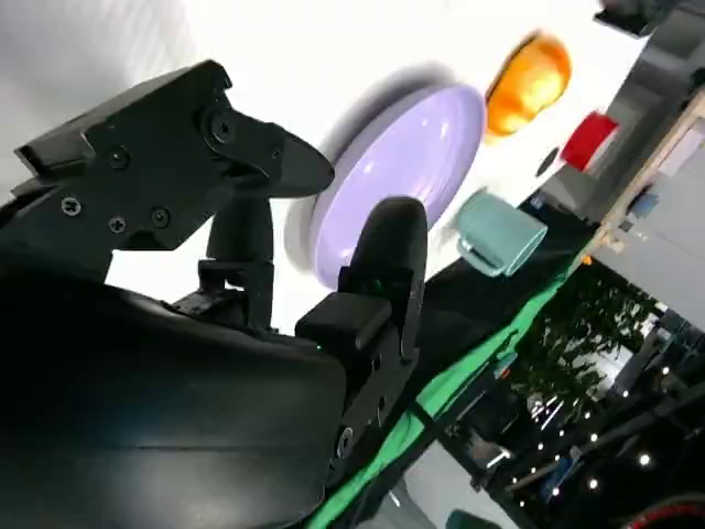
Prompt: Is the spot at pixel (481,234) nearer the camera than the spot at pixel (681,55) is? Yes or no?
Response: yes

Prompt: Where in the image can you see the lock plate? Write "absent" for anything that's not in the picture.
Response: absent

